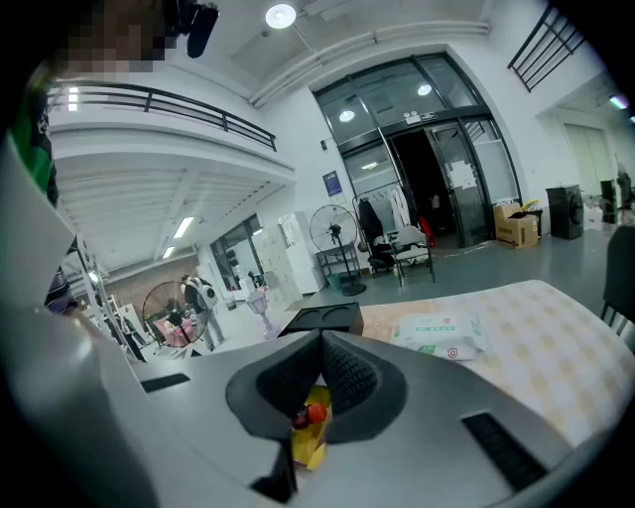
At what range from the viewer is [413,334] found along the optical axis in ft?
0.926

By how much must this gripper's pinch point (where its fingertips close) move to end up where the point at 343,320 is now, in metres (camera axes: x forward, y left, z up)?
(0.281, -0.069, -0.126)

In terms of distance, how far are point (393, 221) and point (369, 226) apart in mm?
576

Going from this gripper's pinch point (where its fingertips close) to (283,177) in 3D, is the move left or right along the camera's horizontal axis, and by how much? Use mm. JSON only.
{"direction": "left", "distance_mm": 752}

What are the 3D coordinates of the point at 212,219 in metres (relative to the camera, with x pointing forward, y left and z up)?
(3.906, 3.304, 1.097)

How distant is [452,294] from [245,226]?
16.526 ft

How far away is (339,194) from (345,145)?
3.782ft

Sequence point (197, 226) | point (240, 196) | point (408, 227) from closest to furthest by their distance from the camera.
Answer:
point (408, 227) → point (240, 196) → point (197, 226)

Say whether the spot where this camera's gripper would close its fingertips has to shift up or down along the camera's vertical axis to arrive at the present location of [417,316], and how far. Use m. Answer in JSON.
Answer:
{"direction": "down", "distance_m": 0.103}

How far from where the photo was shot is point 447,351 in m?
0.220

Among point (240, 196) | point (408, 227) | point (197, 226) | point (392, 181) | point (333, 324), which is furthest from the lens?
point (197, 226)

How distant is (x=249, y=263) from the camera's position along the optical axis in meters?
4.593

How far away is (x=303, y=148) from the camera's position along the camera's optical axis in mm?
2866

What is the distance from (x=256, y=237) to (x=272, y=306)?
1.793 meters

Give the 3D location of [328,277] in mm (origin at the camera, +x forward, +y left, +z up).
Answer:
(2775, -143, -406)

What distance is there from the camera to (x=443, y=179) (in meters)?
2.312

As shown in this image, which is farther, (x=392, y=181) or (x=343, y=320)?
(x=392, y=181)

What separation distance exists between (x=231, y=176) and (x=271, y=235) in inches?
57.90

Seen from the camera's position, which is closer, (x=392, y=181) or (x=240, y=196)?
(x=392, y=181)

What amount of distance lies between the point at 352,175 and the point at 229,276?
17.440 ft

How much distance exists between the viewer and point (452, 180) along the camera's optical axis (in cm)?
220.0

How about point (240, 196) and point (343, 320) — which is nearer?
point (343, 320)

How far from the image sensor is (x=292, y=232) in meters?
3.099

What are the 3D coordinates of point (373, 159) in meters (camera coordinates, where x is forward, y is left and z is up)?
(2.707, -1.088, 2.014)

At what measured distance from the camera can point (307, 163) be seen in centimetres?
292.2

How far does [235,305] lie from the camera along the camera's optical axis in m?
4.557

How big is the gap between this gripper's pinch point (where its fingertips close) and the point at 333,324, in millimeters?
313
